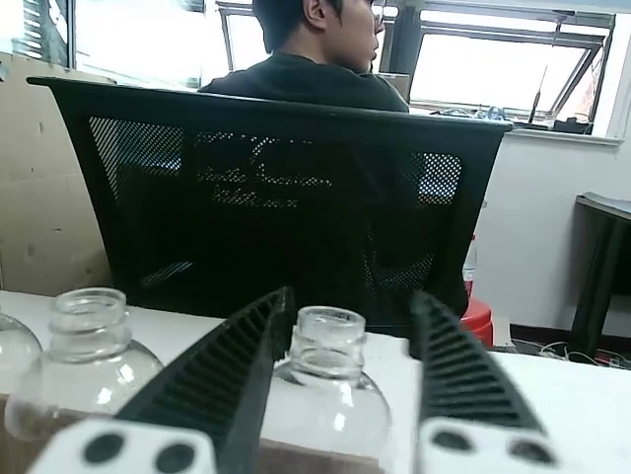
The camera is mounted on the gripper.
Relative to the camera, is point (587, 223) farther off than point (261, 320)? yes
Say the depth of point (227, 397). Tell me briefly. The camera is separated from point (227, 397) by 9 cm.
Please report the distance between the lens and point (220, 40). Tell me briefly. The depth at point (220, 40) is 211 cm.
What's the length of the vector from point (261, 320) to point (587, 223)? Tell me briefly. The distance separating point (261, 320) and point (587, 223) is roughly 217 cm.
What's the distance to point (561, 217) from the camera position? Answer in a sentence. Relative to the camera, point (561, 217) sits at a depth of 195 cm.
Point (484, 291) from point (220, 40), distance? Tell me briefly. Straight-line distance, point (484, 291) to point (220, 40): 171 cm.
Any idea how far point (400, 365) is from point (227, 397)? Tell me briefly. Straight-line distance, point (400, 365) to point (227, 397): 26 cm.
